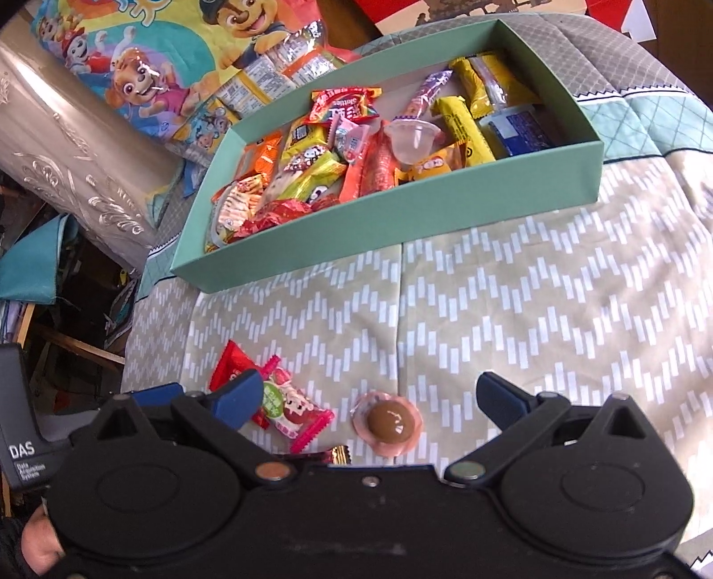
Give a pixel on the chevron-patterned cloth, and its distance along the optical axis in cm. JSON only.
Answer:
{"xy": [512, 311], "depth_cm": 19.1}

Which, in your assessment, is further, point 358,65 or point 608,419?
point 358,65

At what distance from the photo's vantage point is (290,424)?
0.697 ft

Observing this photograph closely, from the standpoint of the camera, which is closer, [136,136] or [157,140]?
[157,140]

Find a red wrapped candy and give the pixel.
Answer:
[229, 367]

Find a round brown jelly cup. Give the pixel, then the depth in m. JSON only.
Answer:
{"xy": [386, 422], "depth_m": 0.185}

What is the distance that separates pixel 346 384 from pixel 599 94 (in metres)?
0.343

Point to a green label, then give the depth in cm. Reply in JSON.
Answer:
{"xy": [273, 399], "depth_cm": 21.5}

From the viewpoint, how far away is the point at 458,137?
0.766 ft

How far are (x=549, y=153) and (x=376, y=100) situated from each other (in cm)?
25.2

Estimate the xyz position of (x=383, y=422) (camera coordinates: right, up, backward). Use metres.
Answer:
(0.009, -0.076, -0.186)

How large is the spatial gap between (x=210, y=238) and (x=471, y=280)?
10.06 inches

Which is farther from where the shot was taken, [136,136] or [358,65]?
[136,136]

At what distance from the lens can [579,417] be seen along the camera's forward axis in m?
0.073

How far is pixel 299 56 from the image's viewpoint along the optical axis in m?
0.369

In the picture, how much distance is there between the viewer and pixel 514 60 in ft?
0.859

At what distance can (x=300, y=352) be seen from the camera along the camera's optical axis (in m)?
0.248

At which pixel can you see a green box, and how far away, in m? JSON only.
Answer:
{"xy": [401, 209], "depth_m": 0.210}

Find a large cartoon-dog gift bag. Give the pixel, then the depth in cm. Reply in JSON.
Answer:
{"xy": [178, 67], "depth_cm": 34.4}

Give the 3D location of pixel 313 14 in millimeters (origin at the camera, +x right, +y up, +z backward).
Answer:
(-76, 381, -329)

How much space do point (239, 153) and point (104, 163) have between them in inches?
14.50

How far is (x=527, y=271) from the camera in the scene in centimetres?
19.5

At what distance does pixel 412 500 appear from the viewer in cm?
4.9
